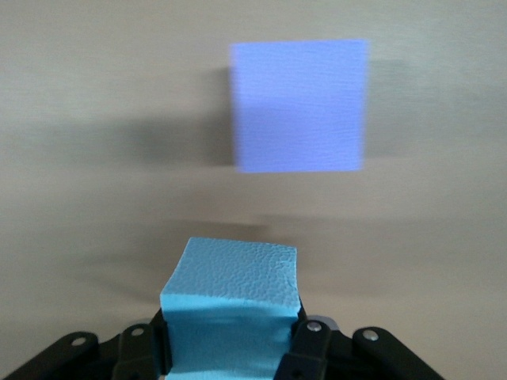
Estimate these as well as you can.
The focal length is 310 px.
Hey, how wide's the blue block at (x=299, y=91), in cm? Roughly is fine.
around 6 centimetres
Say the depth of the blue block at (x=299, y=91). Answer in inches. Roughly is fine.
around 5 inches
